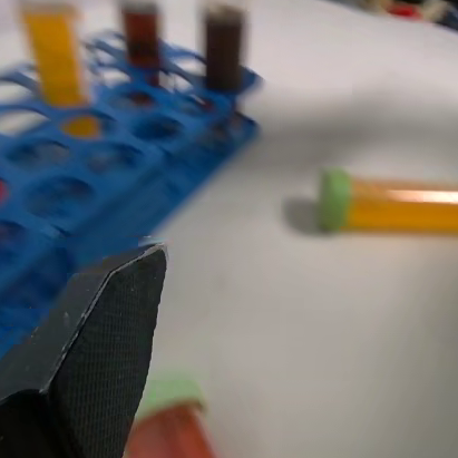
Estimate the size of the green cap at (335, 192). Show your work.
True size: about 3.4 cm
Edges: (332, 230), (337, 169)
Size in the image = sqrt((337 - 332)^2 + (230 - 169)^2) = 61 px
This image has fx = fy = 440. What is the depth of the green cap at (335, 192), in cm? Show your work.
Depth = focal length * true size / size in the image = 440 * 3.4 / 61 = 24.5 cm
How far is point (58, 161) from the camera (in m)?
0.212
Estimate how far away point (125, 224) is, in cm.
21.3
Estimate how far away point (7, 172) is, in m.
0.196
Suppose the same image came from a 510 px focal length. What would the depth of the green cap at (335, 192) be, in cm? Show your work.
Depth = focal length * true size / size in the image = 510 * 3.4 / 61 = 28.4 cm
